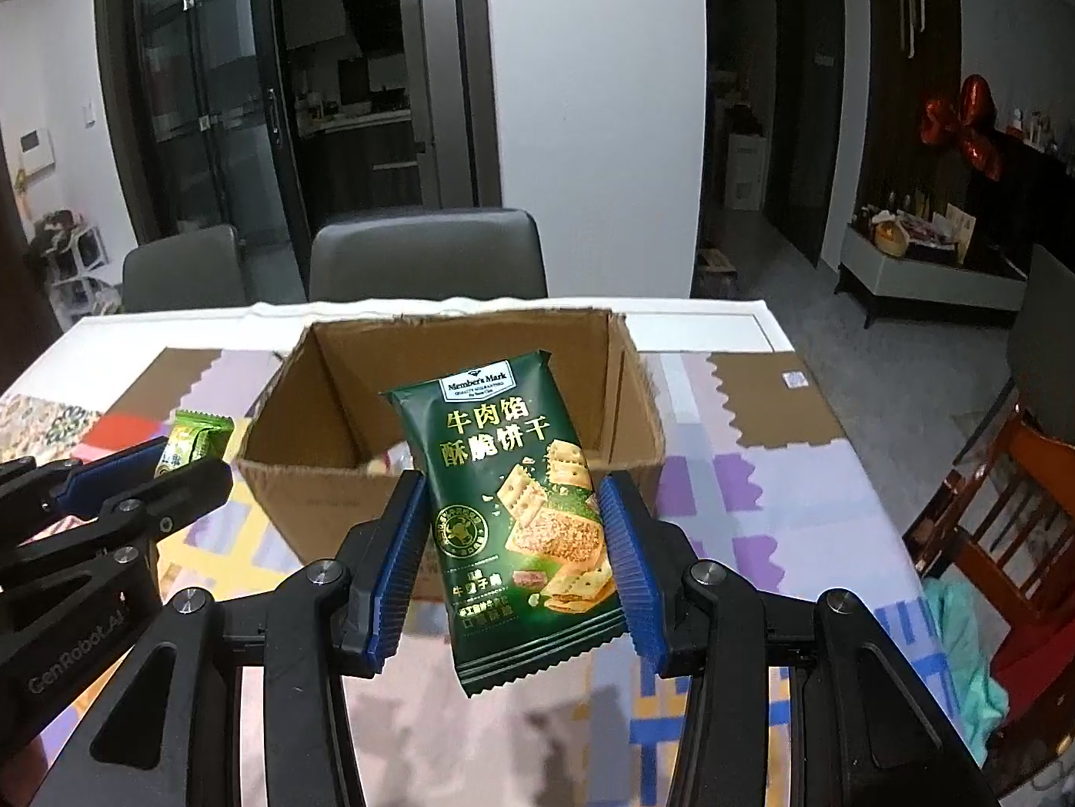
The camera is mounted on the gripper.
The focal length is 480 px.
**How much distance separates the camera from the box at pixel (x=322, y=420) (m)?**
around 0.349 m

**how far apart the box at pixel (x=322, y=420) and the dark green cracker packet at pixel (x=531, y=597)
Measure in m.**
around 0.292 m

**Planning a pinch grasp on the dark green cracker packet at pixel (x=531, y=597): how wide is it (m)?**
around 0.041 m

